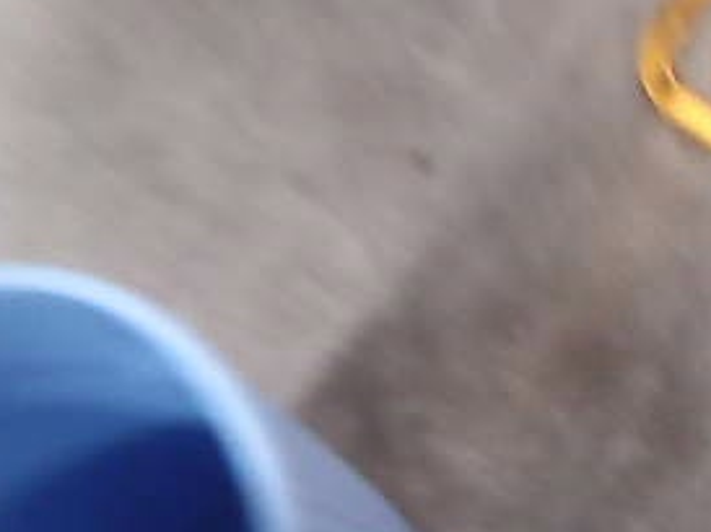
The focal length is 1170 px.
In this photo, does the point at (x=522, y=224) lie less than 0.4 meters from the point the shot was taken from? Answer: yes
What distance separates the point at (x=686, y=294) from the camera, in m? Answer: 0.219 meters
Which one's nearer, the point at (x=483, y=37) or the point at (x=603, y=465)? Answer: the point at (x=603, y=465)
Relative to the camera, is the point at (x=45, y=208) farther off than the point at (x=556, y=304)? Answer: yes
Camera distance of the point at (x=652, y=465), in m? Answer: 0.212 meters
The point at (x=45, y=208) from the point at (x=603, y=465), distance, in m? Answer: 0.139 meters
